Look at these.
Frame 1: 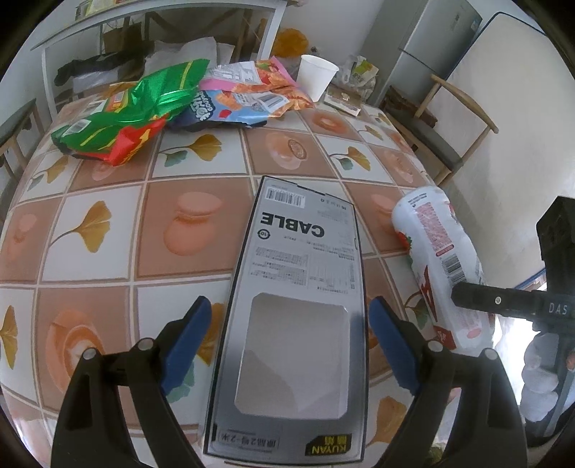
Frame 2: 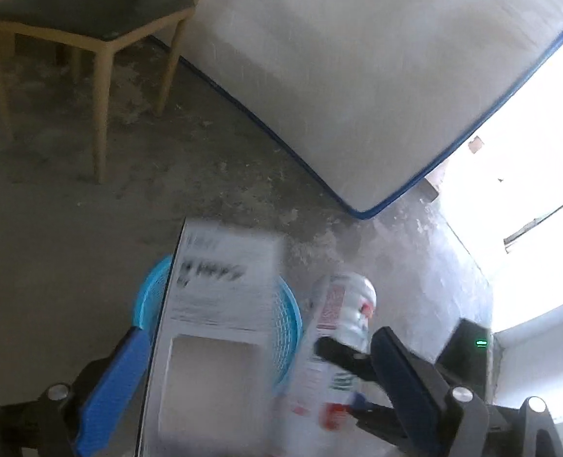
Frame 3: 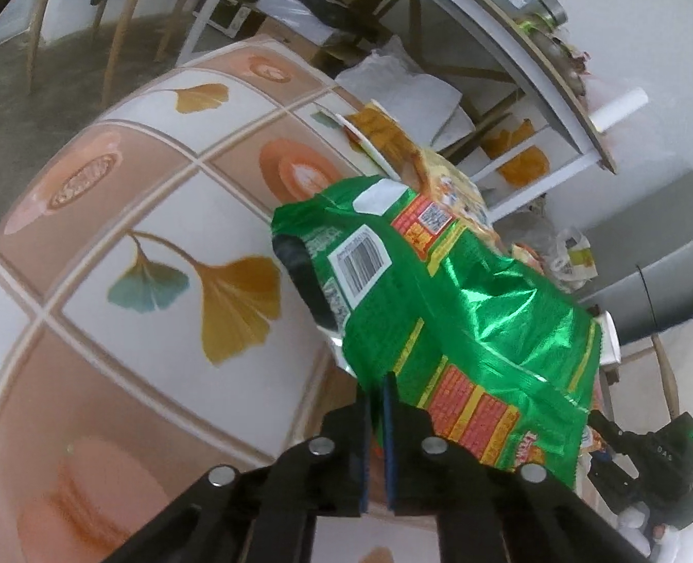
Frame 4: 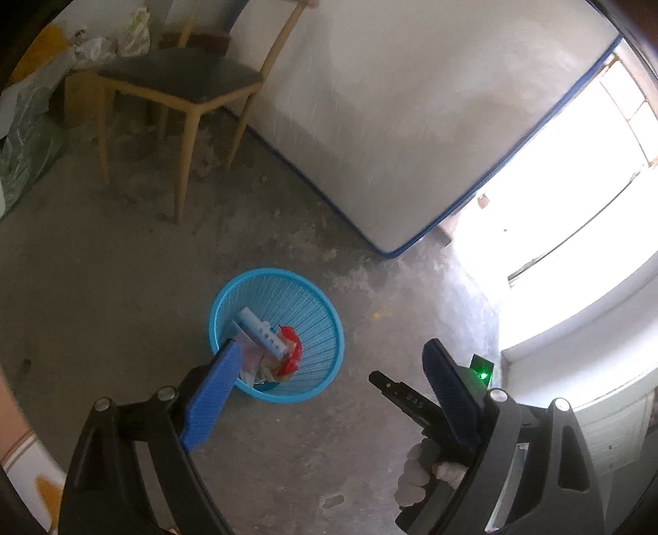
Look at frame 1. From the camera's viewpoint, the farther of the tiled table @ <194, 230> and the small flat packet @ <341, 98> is the small flat packet.
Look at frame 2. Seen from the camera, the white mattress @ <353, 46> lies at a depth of 69.7 cm.
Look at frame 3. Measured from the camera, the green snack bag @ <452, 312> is 14.4 cm away.
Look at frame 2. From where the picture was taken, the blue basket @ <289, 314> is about 45.0 cm away.
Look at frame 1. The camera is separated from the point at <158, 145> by 19.4 cm.
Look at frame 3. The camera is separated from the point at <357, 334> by 11.7 cm.
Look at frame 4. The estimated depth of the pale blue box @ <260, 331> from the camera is 53.8 cm.
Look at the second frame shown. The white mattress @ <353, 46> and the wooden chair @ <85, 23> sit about 65.3 cm from each other.
